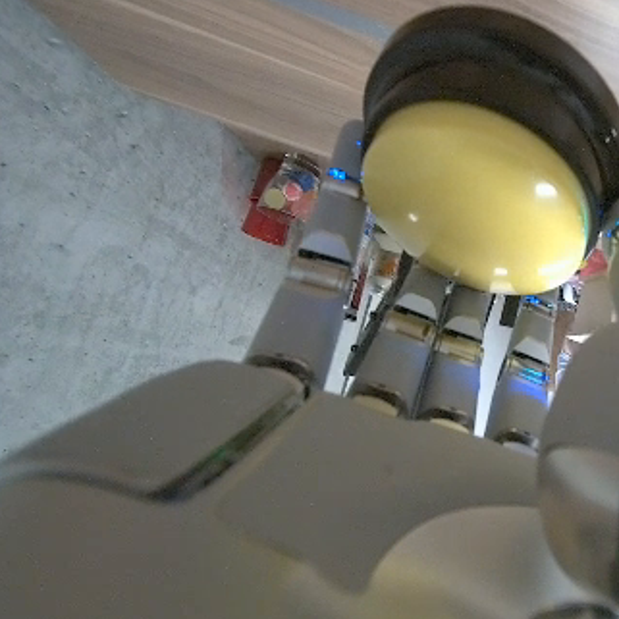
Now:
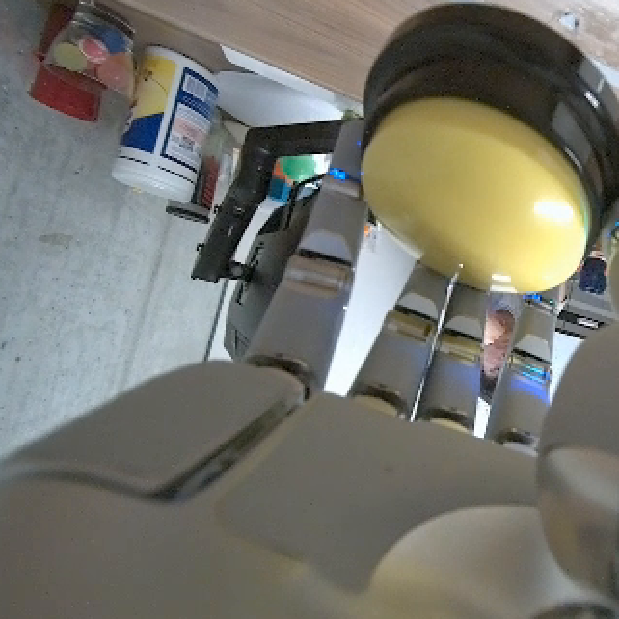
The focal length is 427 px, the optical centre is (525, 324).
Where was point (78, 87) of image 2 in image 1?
[276, 221]
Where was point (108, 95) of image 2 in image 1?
[295, 224]
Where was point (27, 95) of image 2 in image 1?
[239, 229]
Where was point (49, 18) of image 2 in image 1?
[260, 168]
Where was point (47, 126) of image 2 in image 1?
[246, 250]
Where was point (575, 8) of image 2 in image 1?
out of view
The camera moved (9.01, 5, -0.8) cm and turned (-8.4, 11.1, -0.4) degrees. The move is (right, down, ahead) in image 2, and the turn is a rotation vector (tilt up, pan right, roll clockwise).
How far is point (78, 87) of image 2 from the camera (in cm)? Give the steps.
In image 1: (276, 221)
Lens distortion: small, but non-square pixels can throw off triangulation
Depth by eye ≈ 66.0 cm
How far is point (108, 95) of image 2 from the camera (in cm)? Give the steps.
In image 1: (295, 224)
Lens distortion: small, but non-square pixels can throw off triangulation
Depth by eye ≈ 70.3 cm
